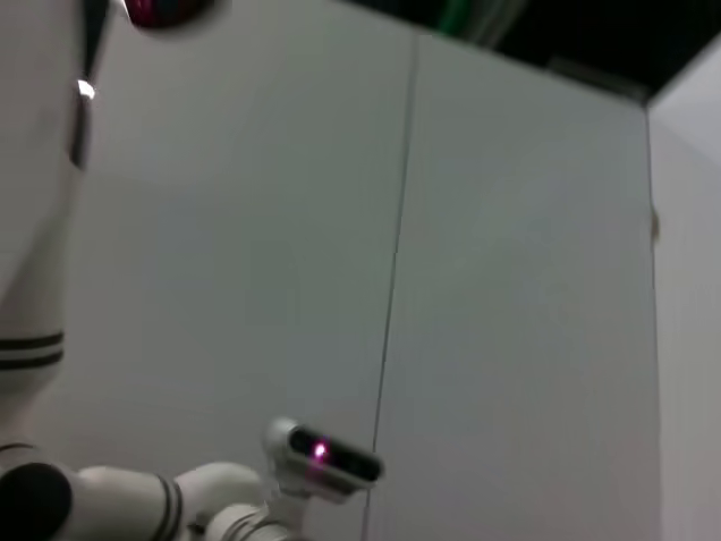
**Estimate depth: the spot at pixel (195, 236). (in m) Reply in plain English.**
The spot at pixel (195, 236) lies at roughly 0.789 m from the camera.

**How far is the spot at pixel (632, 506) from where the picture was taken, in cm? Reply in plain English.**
Looking through the camera, the spot at pixel (632, 506) is about 88.4 cm away.

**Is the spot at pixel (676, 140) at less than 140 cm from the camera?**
yep

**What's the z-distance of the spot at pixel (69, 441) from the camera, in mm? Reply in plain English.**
In this image, the depth of the spot at pixel (69, 441) is roughly 687 mm.

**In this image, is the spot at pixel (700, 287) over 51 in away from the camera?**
nope

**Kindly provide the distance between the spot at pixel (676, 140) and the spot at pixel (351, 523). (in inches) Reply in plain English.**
The estimated distance from the spot at pixel (351, 523) to the spot at pixel (676, 140) is 28.2 in.

